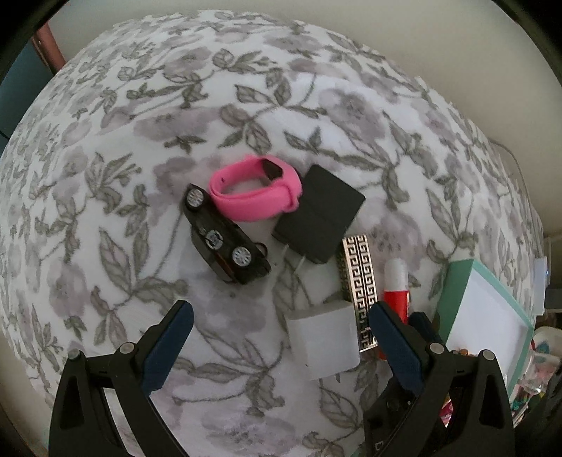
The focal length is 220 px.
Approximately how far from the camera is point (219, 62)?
17.6 cm

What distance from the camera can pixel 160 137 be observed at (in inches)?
5.84

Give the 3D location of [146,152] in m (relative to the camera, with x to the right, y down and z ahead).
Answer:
(-0.112, -0.076, 0.146)

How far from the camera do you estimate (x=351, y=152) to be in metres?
0.17

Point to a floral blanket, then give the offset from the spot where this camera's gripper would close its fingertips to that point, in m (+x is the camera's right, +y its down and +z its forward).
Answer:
[141,141], offset (-0.121, -0.122, 0.014)

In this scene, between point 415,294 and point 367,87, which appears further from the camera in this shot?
point 367,87

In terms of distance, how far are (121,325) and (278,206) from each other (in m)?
0.15

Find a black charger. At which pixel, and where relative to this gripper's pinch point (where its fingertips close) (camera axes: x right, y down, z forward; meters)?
[320,218], offset (0.024, -0.049, -0.004)

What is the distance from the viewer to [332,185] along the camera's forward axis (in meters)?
0.13

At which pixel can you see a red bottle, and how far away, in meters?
(395,288), 0.133 meters

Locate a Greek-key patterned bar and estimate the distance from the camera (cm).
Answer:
(358, 281), 13.5 cm

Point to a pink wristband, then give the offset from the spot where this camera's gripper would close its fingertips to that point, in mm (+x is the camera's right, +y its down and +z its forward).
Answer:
[253, 193], offset (-13, -59, -24)

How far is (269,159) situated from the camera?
129 mm

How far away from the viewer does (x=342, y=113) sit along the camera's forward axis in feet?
0.57

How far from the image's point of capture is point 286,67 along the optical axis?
0.18m

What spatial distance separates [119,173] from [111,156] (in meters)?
0.02

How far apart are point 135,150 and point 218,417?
0.23 m

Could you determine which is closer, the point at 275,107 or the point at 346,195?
the point at 346,195

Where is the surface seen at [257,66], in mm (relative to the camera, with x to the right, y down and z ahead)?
(-25, -191, 177)

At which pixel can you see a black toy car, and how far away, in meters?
[225, 239], 0.115 meters

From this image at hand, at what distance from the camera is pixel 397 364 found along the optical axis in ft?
0.24

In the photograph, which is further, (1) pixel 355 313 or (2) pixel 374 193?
(2) pixel 374 193

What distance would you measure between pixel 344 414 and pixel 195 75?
356 millimetres
